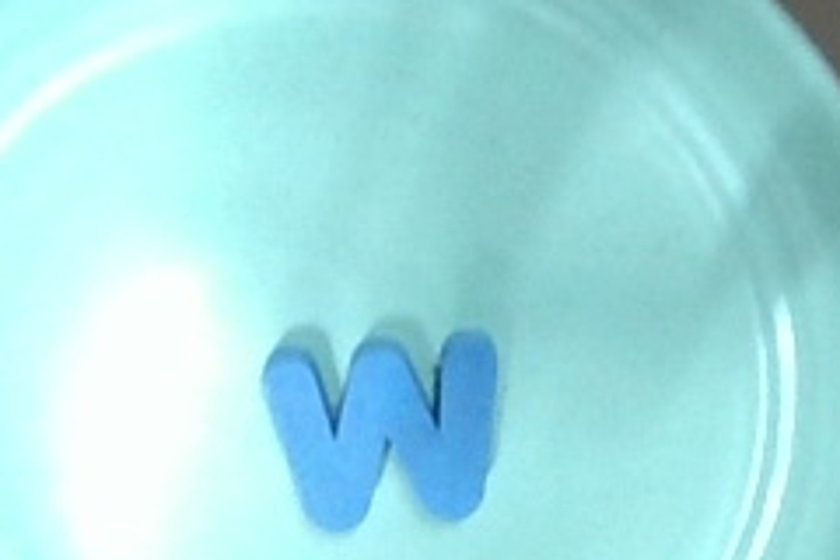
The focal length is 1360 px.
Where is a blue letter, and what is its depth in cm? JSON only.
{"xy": [439, 432], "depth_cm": 22.6}
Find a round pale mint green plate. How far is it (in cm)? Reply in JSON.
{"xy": [229, 75], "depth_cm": 21.2}
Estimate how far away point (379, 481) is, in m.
0.23
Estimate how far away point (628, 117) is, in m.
0.22
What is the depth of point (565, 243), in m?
0.22
